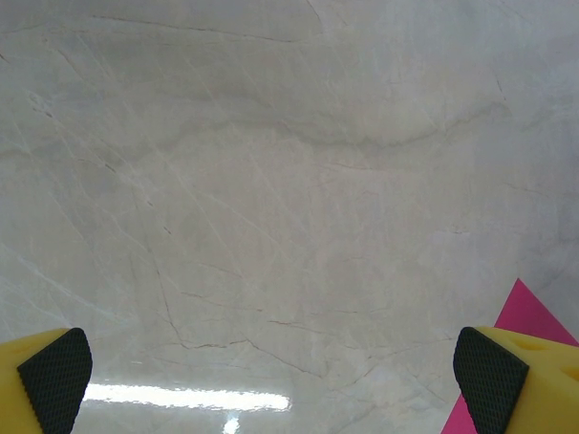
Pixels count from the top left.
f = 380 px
**Question:** Which way is the sheet at (525, 309) from the fingertips, left or right, and how far?
A: right: 221 mm
B: left: 221 mm
**Answer:** A

**Question:** How far does the TCP still need to travel forward to reach the level of the sheet at (525, 309)?
A: 61 mm
B: 179 mm
C: 104 mm
**Answer:** B

